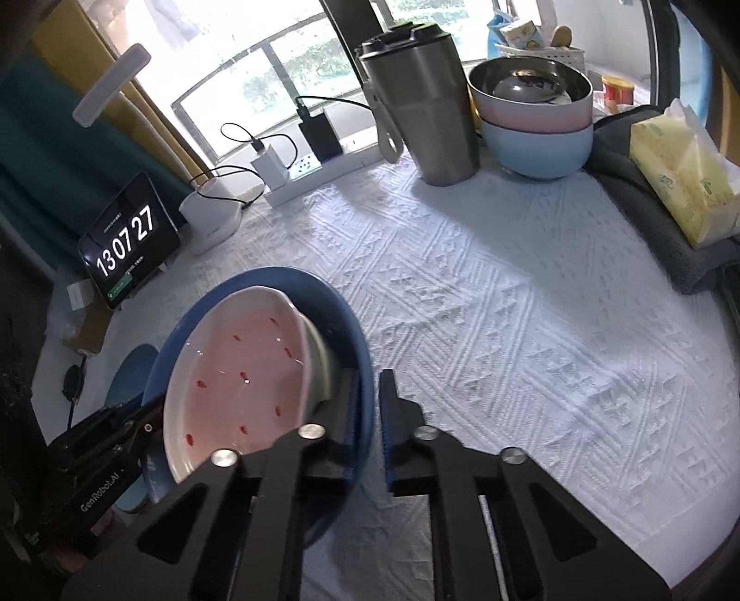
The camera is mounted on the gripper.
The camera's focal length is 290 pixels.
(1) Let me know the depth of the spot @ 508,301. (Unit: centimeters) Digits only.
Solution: 17.8
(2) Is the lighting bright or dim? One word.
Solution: Bright
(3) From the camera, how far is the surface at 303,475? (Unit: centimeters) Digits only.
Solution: 6.3
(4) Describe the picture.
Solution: A black gripper is over a table with a white textured cloth, near a pink bowl with red marks in a larger blue dish, with a clock, a metal tumbler, stacked bowls and a tissue pack around the edges by a window.
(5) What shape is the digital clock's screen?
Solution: Rectangular with rounded corners
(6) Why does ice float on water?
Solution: Ice is less dense than liquid water because water expands as it freezes.
